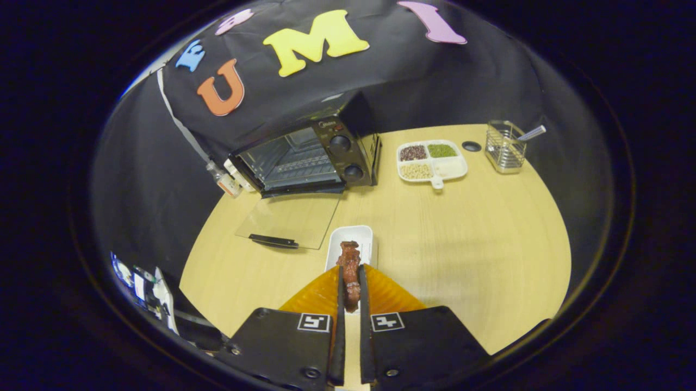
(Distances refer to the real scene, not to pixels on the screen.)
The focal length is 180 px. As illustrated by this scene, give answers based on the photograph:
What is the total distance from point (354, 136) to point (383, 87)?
1.323 feet

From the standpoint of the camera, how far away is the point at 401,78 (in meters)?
0.45

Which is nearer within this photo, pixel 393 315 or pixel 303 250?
pixel 393 315

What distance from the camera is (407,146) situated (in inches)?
17.34

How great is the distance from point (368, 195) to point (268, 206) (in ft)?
1.00

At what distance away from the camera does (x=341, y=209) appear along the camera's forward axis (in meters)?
0.37

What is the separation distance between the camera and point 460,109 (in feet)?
1.60

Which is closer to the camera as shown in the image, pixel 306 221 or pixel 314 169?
pixel 306 221

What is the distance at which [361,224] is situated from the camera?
330 mm

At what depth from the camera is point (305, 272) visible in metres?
0.29

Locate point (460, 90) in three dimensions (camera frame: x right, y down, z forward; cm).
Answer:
(39.4, -45.0, 42.4)

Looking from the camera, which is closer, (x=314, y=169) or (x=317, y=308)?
(x=317, y=308)

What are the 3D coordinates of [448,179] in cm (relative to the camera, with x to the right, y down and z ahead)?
(20.0, -4.4, 32.6)

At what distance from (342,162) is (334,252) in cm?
18.7

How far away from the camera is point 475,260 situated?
7.94 inches

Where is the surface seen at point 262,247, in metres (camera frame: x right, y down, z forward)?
(-0.224, 0.141, 0.375)

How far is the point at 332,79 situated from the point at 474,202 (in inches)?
24.75

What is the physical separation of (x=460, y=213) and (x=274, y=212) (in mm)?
449

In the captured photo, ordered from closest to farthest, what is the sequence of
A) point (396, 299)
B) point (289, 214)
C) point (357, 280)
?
point (396, 299), point (357, 280), point (289, 214)

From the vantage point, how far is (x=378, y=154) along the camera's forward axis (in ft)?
1.41

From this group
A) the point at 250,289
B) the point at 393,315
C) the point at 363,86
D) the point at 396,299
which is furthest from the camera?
the point at 363,86

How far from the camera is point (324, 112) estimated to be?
276 millimetres

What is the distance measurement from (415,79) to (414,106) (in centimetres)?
12.8
